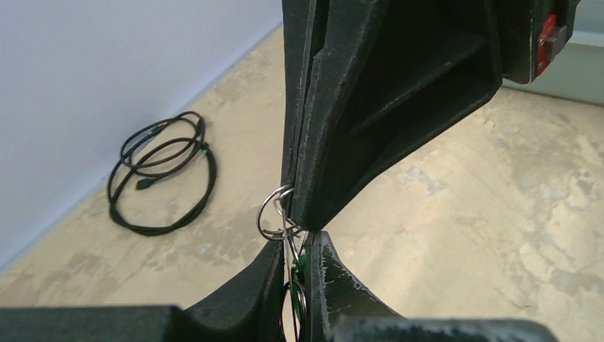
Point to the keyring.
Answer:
(275, 213)

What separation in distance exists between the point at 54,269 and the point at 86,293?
0.255ft

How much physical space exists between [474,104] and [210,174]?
0.478 metres

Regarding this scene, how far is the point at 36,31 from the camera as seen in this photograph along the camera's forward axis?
51.0cm

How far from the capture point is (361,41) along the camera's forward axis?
8.3 centimetres

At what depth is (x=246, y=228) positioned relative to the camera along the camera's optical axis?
488mm

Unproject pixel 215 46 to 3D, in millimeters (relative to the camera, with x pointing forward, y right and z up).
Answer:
(735, -168, 243)

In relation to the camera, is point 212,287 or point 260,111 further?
point 260,111

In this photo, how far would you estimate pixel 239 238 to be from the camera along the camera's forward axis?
0.481 m

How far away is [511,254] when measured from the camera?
0.386m

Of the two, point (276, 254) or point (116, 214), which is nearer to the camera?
point (276, 254)

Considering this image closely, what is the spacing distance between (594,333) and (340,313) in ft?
1.247

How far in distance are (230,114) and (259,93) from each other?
0.213ft

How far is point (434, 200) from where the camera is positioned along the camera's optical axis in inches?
17.71

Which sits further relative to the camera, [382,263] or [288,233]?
[382,263]

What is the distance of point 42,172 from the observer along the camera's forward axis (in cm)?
57.0

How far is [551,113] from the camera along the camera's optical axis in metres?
0.489

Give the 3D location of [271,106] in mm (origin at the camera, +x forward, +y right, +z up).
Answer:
(636, -51, 109)
